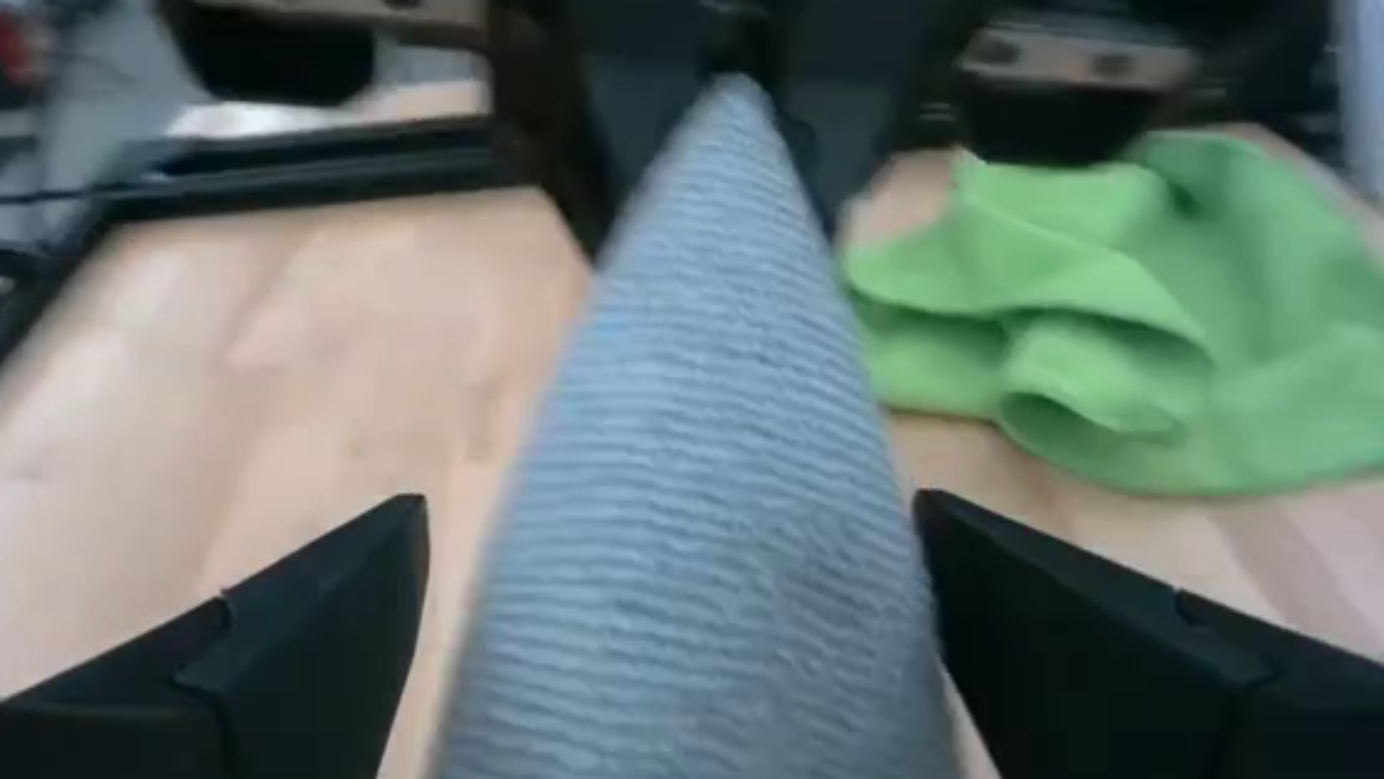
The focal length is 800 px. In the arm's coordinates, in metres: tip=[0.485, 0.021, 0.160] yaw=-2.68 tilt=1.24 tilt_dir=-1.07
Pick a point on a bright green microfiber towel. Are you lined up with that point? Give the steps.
Bright green microfiber towel: at (1128, 309)
Where the gripper would land if it went straight down: (674, 533)
Gap right in the picture ≈ 0.184 m
Gap up in the picture ≈ 0.188 m
Picture right, in the arm's axes = (cos(yaw), sin(yaw)) = (cos(-2.68), sin(-2.68)) = (-0.895, -0.445)
Picture up, in the arm's axes = (-sin(yaw), cos(yaw)) = (0.445, -0.895)
Move = gap right × picture right + gap up × picture up = 0.184 × (-0.895, -0.445) + 0.188 × (0.445, -0.895) = (-0.081, -0.250) m
Target = tip + move = (0.485, 0.021) + (-0.081, -0.250) = (0.404, -0.229) m
Length of the move = √((-0.081)² + (-0.250)²) = 0.263 m
Lined up (within 0.02 m)? 0.263 ≥ 0.02, so no
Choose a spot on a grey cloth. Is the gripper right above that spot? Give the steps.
Grey cloth: at (701, 669)
Where the gripper would land if it went straight down: (674, 533)
Gap right in the picture ≈ 0.001 m
Gap up in the picture ≈ -0.030 m
Picture right, in the arm's axes = (cos(yaw), sin(yaw)) = (cos(-2.68), sin(-2.68)) = (-0.895, -0.445)
Picture up, in the arm's axes = (-sin(yaw), cos(yaw)) = (0.445, -0.895)
Move = gap right × picture right + gap up × picture up = 0.001 × (-0.895, -0.445) + (-0.030) × (0.445, -0.895) = (-0.014, 0.026) m
Target = tip + move = (0.485, 0.021) + (-0.014, 0.026) = (0.471, 0.047) m
Length of the move = √((-0.014)² + 0.026²) = 0.030 m
Lined up (within 0.02 m)? 0.030 ≥ 0.02, so no
